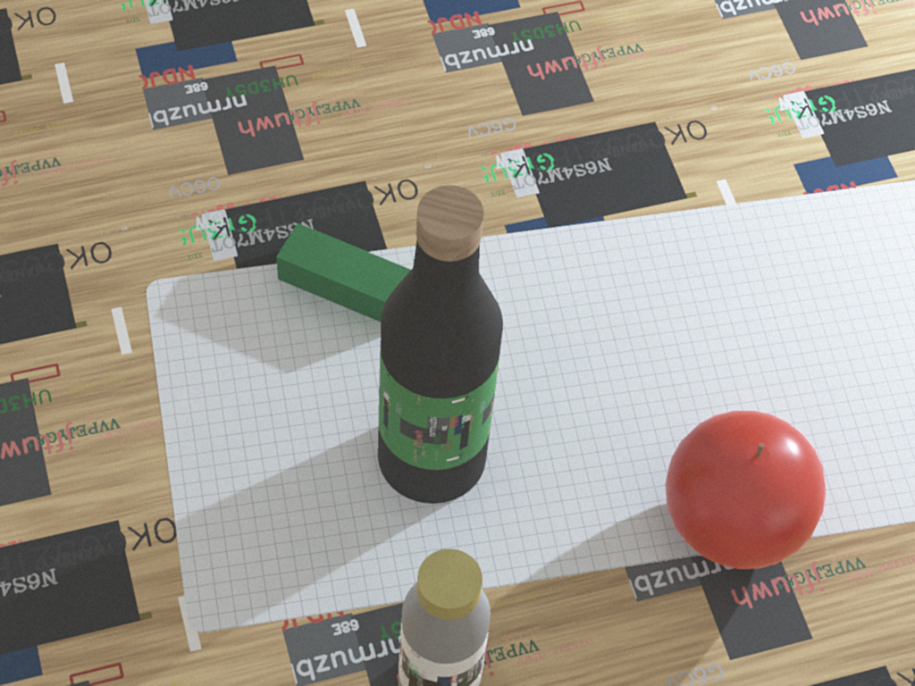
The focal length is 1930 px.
<question>Report the point-to-point distance between the block at pixel 338,271 and the bottle at pixel 439,356. Reply in plain English.</question>
<answer>From the block at pixel 338,271 to the bottle at pixel 439,356 it is 18.8 centimetres.</answer>
<question>Do you think the block at pixel 338,271 or the bottle at pixel 439,356 is closer to the camera? Reply in plain English.</question>
<answer>The nearer to the camera, of the block at pixel 338,271 and the bottle at pixel 439,356, is the bottle.</answer>
<question>Estimate depth: the spot at pixel 402,261. Reply in plain English.</question>
<answer>The distance from the camera to the spot at pixel 402,261 comes out to 112.8 centimetres.</answer>
<question>How far does the spot at pixel 318,256 lie from the point of view of this shot? Reply in plain English.</question>
<answer>In camera coordinates, the spot at pixel 318,256 has a depth of 109.8 centimetres.</answer>
